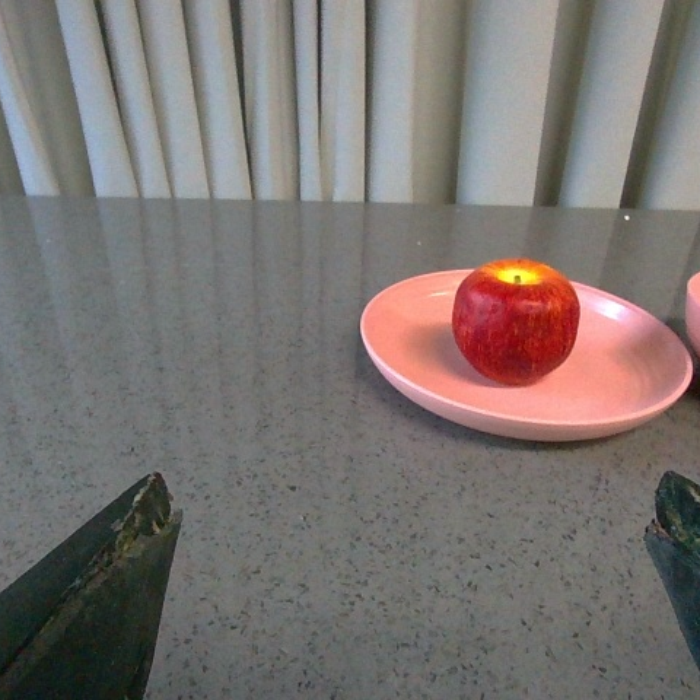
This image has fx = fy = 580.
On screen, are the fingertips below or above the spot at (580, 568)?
Above.
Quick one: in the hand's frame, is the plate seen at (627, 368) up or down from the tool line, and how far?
Down: 116 mm.
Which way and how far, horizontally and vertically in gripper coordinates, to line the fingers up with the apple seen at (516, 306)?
Right: 80 mm and down: 61 mm.
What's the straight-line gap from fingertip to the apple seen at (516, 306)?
Approximately 227 mm.
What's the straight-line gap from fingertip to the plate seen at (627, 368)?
Approximately 306 mm.
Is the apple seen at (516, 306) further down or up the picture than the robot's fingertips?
Up.
